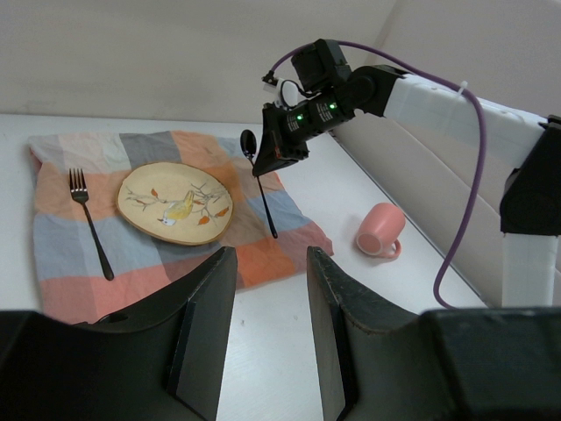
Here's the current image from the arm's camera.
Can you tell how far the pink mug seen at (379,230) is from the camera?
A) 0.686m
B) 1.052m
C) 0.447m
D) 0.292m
A

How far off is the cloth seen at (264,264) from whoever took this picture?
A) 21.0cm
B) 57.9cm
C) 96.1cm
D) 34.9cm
B

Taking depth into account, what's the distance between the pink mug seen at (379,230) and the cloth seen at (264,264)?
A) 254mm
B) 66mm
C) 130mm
A

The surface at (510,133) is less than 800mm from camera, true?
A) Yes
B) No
A

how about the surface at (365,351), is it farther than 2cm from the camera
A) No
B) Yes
B

